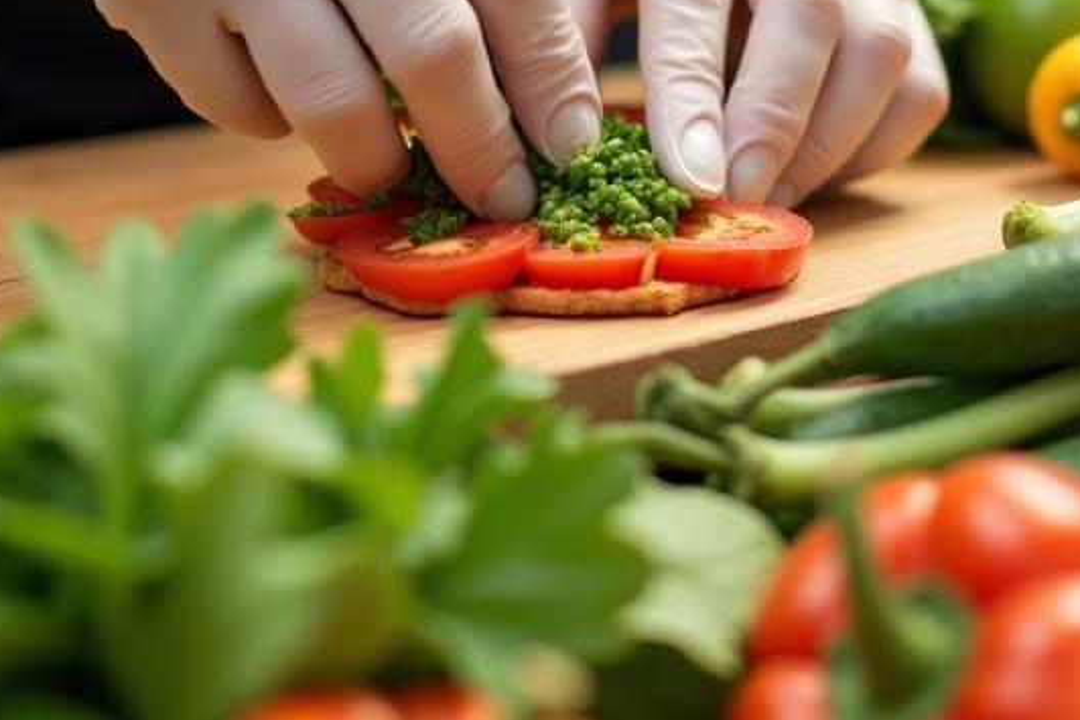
> Need depth of the bread slice located at x=545, y=299 from the camera. I need it in cm.
79.3
> Need depth of the red bell pepper located at x=926, y=658 from the camera. I need it in cm.
58.6
> How far are the bread slice located at x=545, y=299 and the red bell pepper located at x=926, y=658 from each other, in cm?
22.3
> How far does the camera sit from the spot at pixel x=380, y=205, in cm?
85.3
> Need depth of the spot at pixel x=815, y=3 from the camera. I need it in cm.
88.1
> The spot at pixel x=506, y=414 — depth, in cm?
62.2
